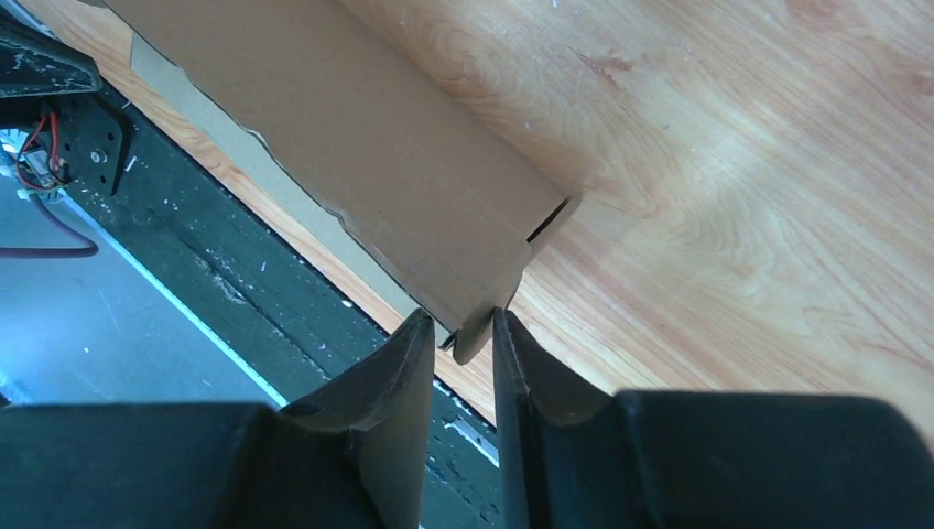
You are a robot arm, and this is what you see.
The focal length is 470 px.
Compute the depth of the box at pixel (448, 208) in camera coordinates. approx. 0.161 m
